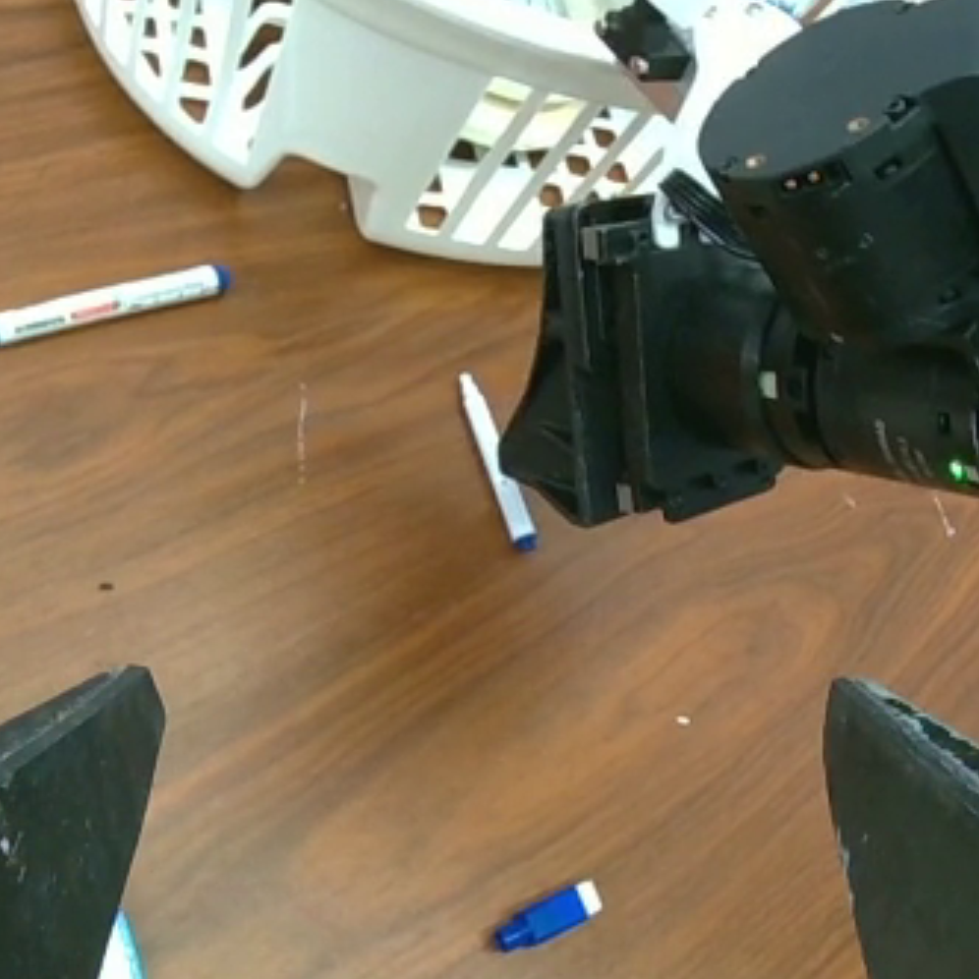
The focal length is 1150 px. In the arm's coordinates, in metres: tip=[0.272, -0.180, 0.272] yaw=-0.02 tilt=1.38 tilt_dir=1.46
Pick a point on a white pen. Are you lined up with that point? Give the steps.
White pen: pixel (520, 529)
Spot straight below the gripper: (181, 974)
Offset right in the image ≈ 0.108 m
Offset up in the image ≈ 0.177 m
Image right, in the arm's axes = (cos(yaw), sin(yaw)) = (cos(-0.02), sin(-0.02)) = (1.000, -0.020)
Image up, in the arm's axes = (-sin(yaw), cos(yaw)) = (0.020, 1.000)
Move = offset right × image right + offset up × image up = 0.108 × (1.000, -0.020) + 0.177 × (0.020, 1.000) = (0.112, 0.175) m
New position = tip + move = (0.272, -0.180) + (0.112, 0.175) = (0.384, -0.005) m
Distance to move = √(0.112² + 0.175²) = 0.208 m
Lined up (within 0.02 m)? 0.208 ≥ 0.02, so no
